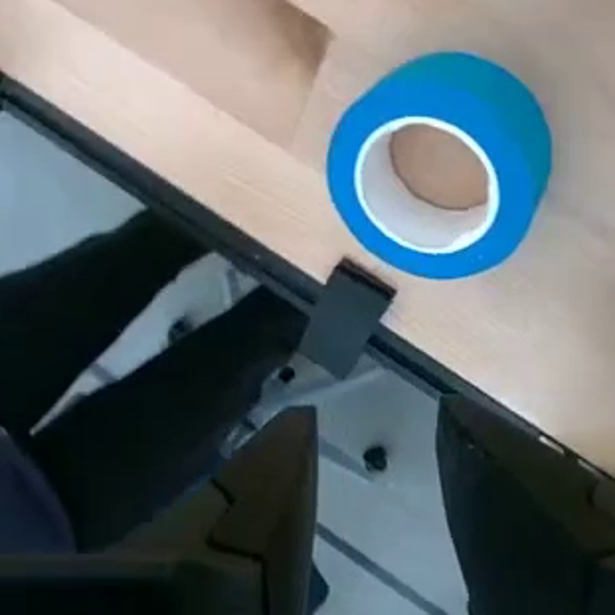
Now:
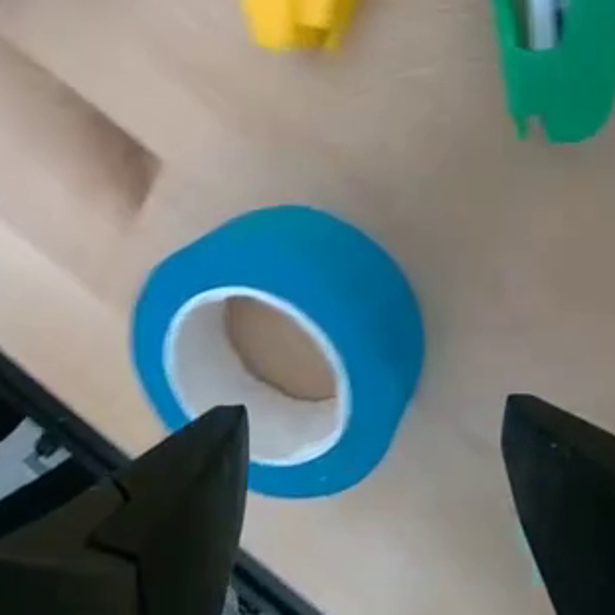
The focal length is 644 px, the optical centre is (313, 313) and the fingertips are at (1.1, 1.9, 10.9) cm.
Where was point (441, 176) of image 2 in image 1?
[564, 10]
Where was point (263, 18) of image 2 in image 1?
out of view
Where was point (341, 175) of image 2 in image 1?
[482, 19]
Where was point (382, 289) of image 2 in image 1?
[519, 112]
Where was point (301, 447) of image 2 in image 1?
[458, 237]
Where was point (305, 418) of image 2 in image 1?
[456, 221]
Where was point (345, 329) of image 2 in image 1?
[493, 143]
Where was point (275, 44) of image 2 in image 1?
out of view
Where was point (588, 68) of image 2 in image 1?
out of view
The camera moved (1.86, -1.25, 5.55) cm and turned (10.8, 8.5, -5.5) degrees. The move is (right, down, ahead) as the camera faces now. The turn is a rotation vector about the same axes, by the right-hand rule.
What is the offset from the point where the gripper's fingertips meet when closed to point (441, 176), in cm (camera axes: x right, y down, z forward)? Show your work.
Match in image 1: (564, 10)
Lens distortion: small, but the parallax is too slight for a reliable depth
Depth by eye ≈ 12.9 cm
Right of the camera = (x − centre x) × depth / focal length = (441 − 313) × 12.9 / 644 = 2.6 cm
Down from the camera = (y − centre y) × depth / focal length = (176 − 313) × 12.9 / 644 = -2.7 cm
From the fingertips = (right, down, depth) − fingertips = (2.6, -2.7, 12.9) − (1.1, 1.9, 10.9) = (1.5, -4.6, 2.0) cm
Between the fingers? no
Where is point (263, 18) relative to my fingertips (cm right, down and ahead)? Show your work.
Match in image 1: out of view, so can't triangulate
Depth by eye ≈ 11.3 cm
Right of the camera = (x − centre x) × depth / focal length = (263 − 313) × 11.3 / 644 = -0.9 cm
Down from the camera = (y − centre y) × depth / focal length = (18 − 313) × 11.3 / 644 = -5.2 cm
From the fingertips = (right, down, depth) − fingertips = (-0.9, -5.2, 11.3) − (1.1, 1.9, 10.9) = (-2.0, -7.1, 0.4) cm
Between the fingers? no
